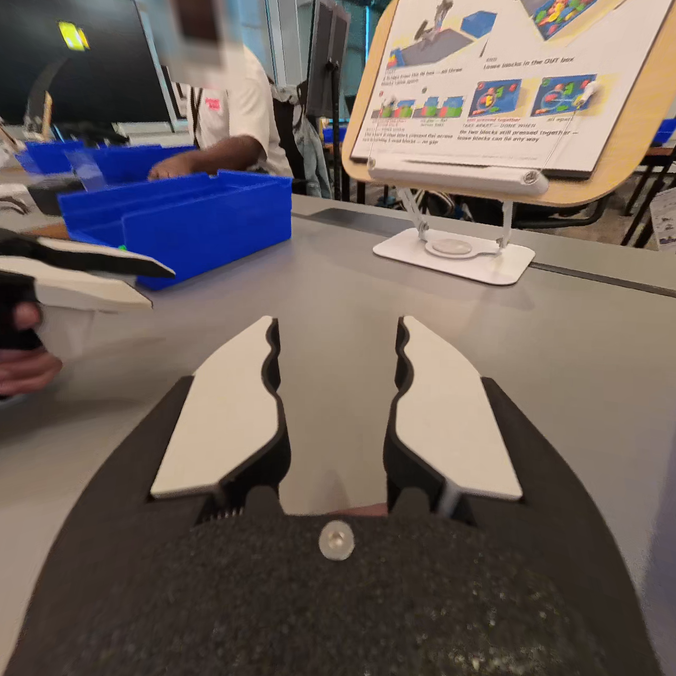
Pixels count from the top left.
Query: Tell me how far into the scene the white stand seen at x=455, y=256 sits, measured from the camera. Tell me briefly.
Result: I'd say 447 mm.
Query: Determine whether the white shirt seen at x=234, y=118 is positioned at a distance of less than 2000 mm from the camera. Return a boolean.
Result: True
Query: Find the depth of the printed instruction sheet seen at x=499, y=81. Tell me briefly.
Result: Around 316 mm.
